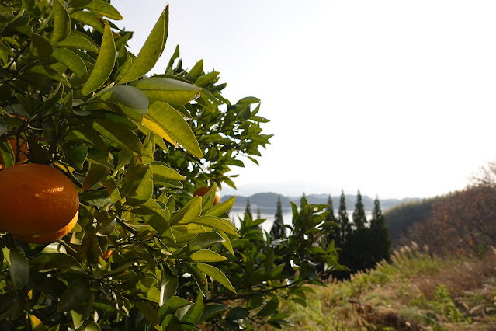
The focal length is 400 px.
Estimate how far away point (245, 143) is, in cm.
44.9
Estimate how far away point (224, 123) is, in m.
0.442
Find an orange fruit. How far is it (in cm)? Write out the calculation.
Location: (49, 235)
Edges: (16, 238), (77, 222)
Size in the image = sqrt((77 - 16)**2 + (238 - 222)**2) = 63 px
Actual size ~ 5.9 cm
Distance = focal length * actual size / size in the image = 400 * 5.9 / 63 = 37.5 cm
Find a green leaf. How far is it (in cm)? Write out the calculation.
Location: (149, 50)
Edges: (124, 83), (168, 5)
Size in the image = sqrt((168 - 124)**2 + (83 - 5)**2) = 90 px
Actual size ~ 8.2 cm
Distance = focal length * actual size / size in the image = 400 * 8.2 / 90 = 36.4 cm
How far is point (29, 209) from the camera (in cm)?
36.6
